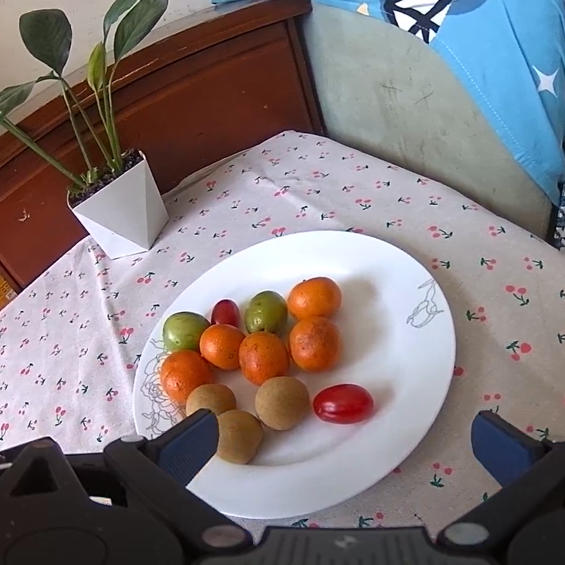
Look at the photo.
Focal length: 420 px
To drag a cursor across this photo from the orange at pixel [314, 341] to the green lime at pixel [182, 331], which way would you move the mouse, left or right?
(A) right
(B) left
(B)
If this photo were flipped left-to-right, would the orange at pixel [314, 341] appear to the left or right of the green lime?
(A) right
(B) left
(B)
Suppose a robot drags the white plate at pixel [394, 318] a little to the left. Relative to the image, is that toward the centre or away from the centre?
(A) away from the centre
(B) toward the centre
(B)
